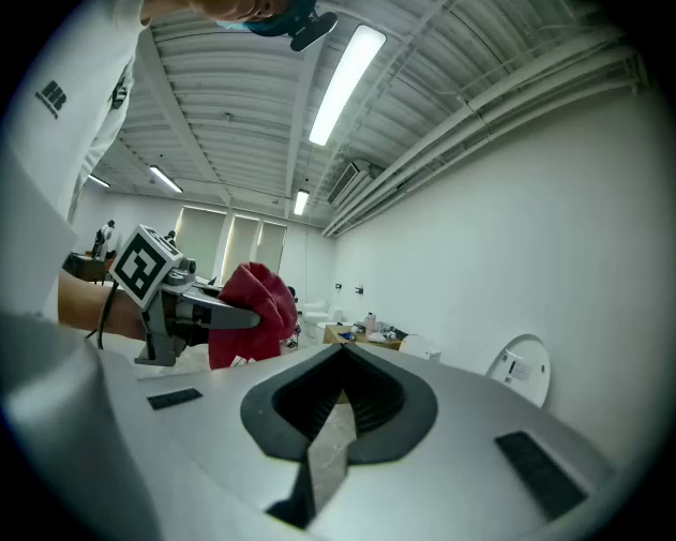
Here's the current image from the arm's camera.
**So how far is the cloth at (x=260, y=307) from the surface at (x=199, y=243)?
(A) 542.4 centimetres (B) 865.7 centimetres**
(A) 542.4 centimetres

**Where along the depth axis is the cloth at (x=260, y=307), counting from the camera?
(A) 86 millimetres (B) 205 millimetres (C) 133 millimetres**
(B) 205 millimetres

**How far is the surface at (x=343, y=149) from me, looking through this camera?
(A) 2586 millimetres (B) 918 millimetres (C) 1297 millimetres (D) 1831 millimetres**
(D) 1831 millimetres

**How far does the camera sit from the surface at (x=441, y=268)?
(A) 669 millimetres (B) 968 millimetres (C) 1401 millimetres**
(C) 1401 millimetres

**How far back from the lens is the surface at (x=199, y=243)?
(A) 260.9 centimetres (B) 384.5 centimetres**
(B) 384.5 centimetres

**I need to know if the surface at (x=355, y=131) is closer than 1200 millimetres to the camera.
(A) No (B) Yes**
(A) No

